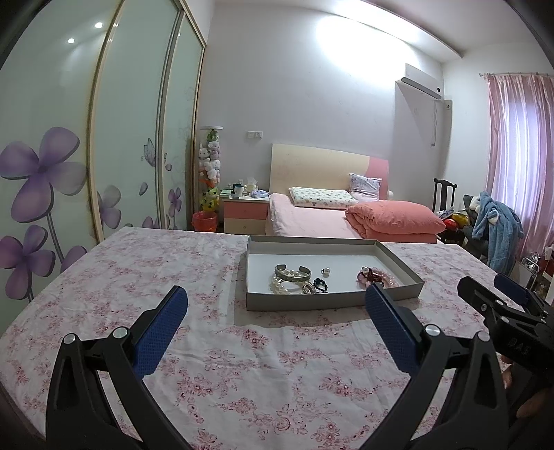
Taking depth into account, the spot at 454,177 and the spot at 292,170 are 2.40 m apart.
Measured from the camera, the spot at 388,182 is 2.50 m away.
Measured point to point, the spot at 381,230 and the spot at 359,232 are 0.22 m apart.
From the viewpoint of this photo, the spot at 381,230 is 1.29 m away.
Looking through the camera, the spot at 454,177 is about 2.24 m away.
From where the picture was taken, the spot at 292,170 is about 2.30 m away.
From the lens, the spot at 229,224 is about 2.16 m away.
